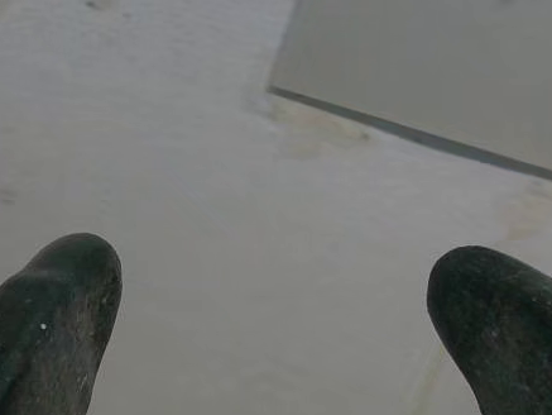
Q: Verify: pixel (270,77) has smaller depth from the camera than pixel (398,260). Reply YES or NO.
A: YES
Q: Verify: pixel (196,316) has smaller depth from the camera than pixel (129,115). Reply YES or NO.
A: NO
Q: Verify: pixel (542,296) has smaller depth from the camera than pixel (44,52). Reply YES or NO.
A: YES
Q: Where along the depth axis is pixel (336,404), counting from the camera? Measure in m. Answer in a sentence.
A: In this image, the depth of pixel (336,404) is roughly 0.558m.
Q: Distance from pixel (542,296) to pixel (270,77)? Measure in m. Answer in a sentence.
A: The distance of pixel (270,77) from pixel (542,296) is about 0.345m.
